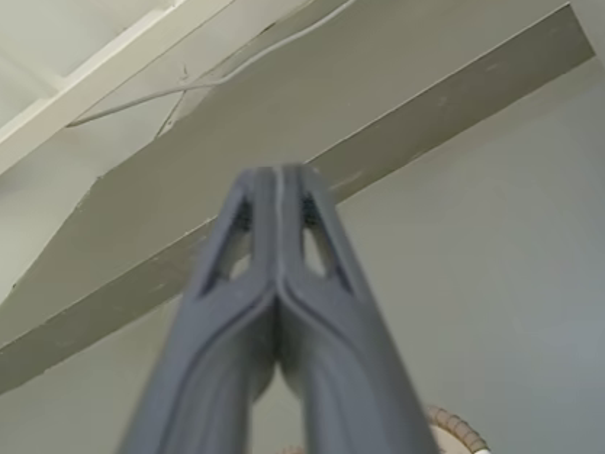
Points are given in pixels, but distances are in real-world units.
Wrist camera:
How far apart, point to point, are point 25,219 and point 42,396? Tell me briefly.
~250 mm
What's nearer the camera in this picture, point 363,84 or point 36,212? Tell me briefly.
Point 363,84 is nearer.
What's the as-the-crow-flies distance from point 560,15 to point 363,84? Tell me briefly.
About 216 mm apart.
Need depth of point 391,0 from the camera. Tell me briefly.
834 mm.
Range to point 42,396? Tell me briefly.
I'd estimate 955 mm.
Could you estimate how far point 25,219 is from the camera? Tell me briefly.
About 1016 mm.
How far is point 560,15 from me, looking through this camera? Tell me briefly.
Roughly 651 mm.
